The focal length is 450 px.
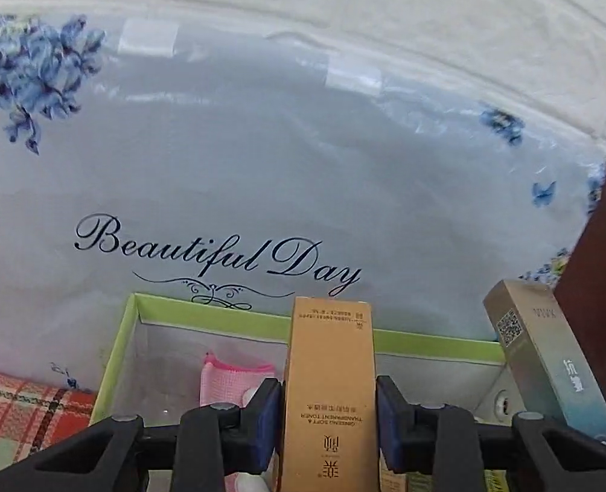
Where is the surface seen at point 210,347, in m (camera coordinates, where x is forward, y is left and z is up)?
(0.279, 0.059, -0.064)

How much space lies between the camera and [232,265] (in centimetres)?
26.0

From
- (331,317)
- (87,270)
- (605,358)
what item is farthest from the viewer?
(605,358)

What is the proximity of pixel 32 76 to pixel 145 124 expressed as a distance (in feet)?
0.235

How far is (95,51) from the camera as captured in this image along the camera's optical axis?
0.642 ft

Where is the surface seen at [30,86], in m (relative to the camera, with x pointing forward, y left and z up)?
(0.197, 0.146, 0.087)

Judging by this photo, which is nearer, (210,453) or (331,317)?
(210,453)

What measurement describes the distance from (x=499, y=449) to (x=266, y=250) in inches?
7.37

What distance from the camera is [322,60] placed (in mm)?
215

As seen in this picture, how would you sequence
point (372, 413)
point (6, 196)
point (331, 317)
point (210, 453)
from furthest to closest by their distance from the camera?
point (6, 196), point (331, 317), point (372, 413), point (210, 453)

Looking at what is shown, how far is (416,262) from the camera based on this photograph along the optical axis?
27.0 cm

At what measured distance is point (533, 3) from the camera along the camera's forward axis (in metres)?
0.219

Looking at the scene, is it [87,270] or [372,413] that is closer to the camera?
[372,413]

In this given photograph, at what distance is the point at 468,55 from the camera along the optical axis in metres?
0.235

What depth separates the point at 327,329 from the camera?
0.489 ft

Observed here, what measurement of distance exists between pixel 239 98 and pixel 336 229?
0.091 metres

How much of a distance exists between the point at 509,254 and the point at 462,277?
36mm

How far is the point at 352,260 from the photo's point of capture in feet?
0.871

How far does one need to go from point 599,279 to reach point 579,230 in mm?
58

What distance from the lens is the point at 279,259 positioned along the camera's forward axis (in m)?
0.260

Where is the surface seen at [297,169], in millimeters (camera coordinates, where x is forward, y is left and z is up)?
(237, 3, 40)

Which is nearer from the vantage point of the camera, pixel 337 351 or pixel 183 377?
pixel 337 351

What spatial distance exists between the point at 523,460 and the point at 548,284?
0.252 m
